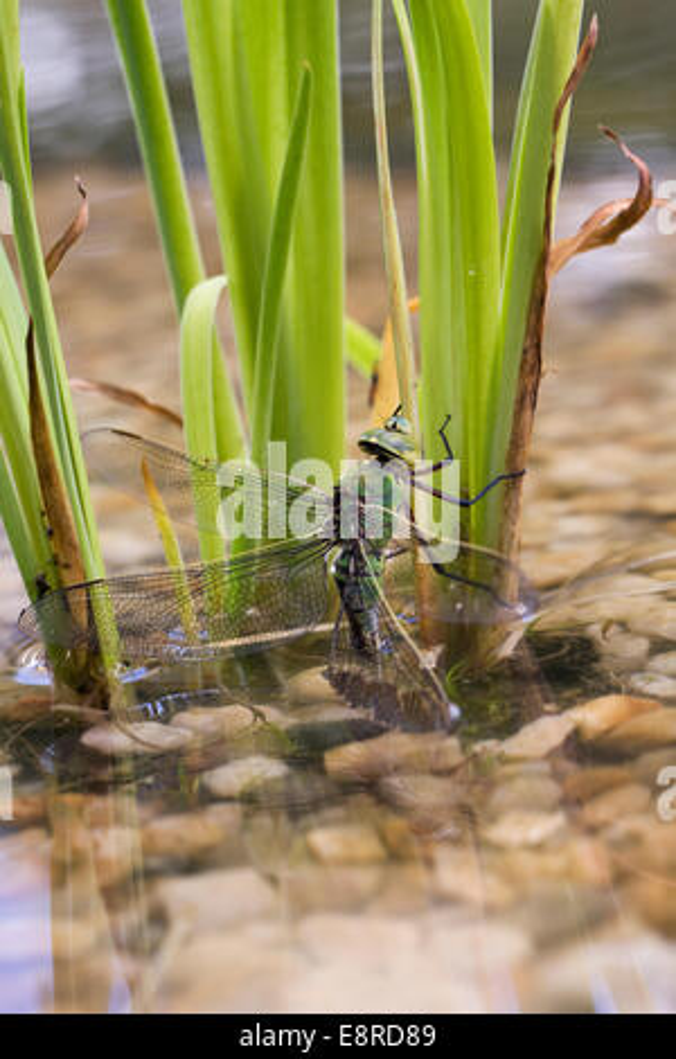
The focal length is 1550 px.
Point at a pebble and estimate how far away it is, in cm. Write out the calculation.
Location: (393, 755)
Endpoints: (325, 764), (460, 749)
Apparent size = sqrt((460 - 325)**2 + (764 - 749)**2) = 136 px
Physical size ~ 2.1 cm
Depth = focal length * physical size / apparent size = 1550 * 2.1 / 136 = 23.9 cm
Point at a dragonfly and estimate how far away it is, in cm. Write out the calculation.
Location: (291, 573)
Endpoints: (39, 600), (526, 586)
Apparent size = sqrt((526 - 39)**2 + (600 - 586)**2) = 487 px
Physical size ~ 7.9 cm
Depth = focal length * physical size / apparent size = 1550 * 7.9 / 487 = 25.1 cm
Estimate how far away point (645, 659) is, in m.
0.25
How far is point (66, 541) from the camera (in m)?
0.24
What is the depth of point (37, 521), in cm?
24.4
